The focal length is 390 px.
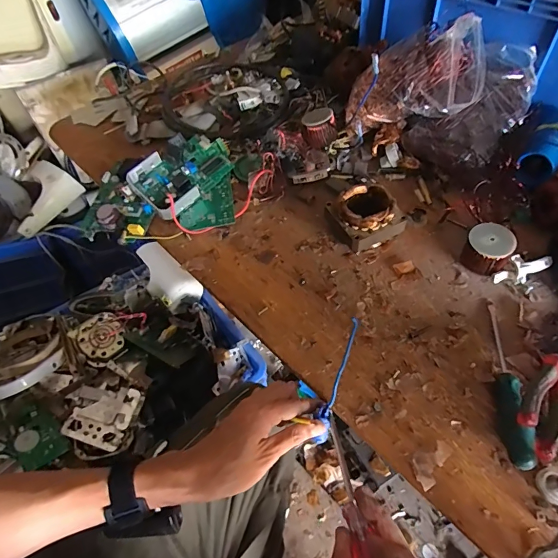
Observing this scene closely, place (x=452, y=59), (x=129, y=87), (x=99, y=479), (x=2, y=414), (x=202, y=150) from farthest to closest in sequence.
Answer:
(x=129, y=87)
(x=2, y=414)
(x=202, y=150)
(x=452, y=59)
(x=99, y=479)

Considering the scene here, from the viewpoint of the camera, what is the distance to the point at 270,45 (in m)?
0.849

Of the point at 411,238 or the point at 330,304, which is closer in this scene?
the point at 330,304

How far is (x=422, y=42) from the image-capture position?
0.551m

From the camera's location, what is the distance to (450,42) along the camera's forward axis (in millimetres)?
522

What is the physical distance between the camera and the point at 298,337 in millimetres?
453

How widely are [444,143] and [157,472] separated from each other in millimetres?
555

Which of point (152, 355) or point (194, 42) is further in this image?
point (194, 42)

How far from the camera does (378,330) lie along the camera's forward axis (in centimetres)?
44.6

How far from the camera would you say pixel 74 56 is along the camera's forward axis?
1221 mm

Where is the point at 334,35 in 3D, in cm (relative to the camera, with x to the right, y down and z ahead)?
(10.8, -47.5, 75.4)

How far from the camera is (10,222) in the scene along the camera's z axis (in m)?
1.156

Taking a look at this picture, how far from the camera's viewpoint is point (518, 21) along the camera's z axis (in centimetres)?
54.7

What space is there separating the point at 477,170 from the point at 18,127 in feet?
4.841

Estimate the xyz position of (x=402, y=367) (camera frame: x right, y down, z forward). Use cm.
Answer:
(13.5, 9.7, 41.9)

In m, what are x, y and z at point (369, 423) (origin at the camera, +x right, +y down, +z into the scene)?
(0.092, 0.146, 0.389)

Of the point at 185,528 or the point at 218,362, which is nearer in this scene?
the point at 185,528

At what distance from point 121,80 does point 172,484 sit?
81.0 cm

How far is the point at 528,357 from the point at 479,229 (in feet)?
0.516

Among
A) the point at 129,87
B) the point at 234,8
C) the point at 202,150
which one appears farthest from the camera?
the point at 234,8

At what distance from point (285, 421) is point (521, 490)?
22.2cm

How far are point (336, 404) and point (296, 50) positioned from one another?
735mm

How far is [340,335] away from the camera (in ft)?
1.471
